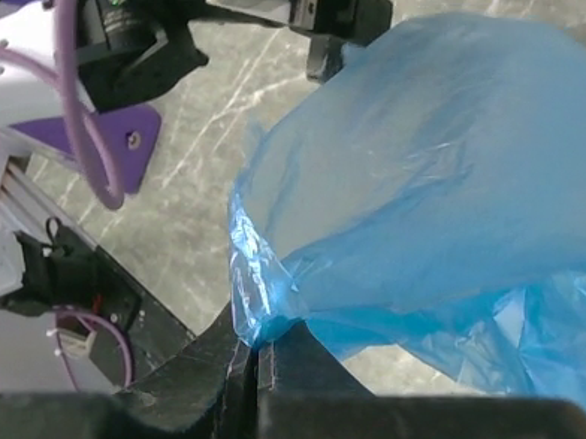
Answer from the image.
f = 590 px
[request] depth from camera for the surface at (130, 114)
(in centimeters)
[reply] That's 68.5 cm.
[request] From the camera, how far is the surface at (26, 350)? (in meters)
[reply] I'd estimate 0.835 m.
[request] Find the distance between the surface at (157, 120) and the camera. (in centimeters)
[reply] Maybe 70.9 cm.
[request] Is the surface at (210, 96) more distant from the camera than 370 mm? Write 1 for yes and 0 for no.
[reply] 1
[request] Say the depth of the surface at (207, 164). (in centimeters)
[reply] It's 65.9 cm away.
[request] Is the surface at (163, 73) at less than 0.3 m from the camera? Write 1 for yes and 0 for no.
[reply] 0
